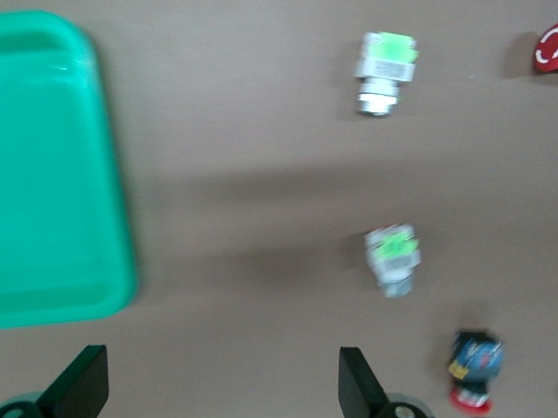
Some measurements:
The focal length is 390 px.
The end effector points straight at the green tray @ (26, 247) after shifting 20 cm to the left and 0 cm up.
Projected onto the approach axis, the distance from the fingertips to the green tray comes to 21 cm.
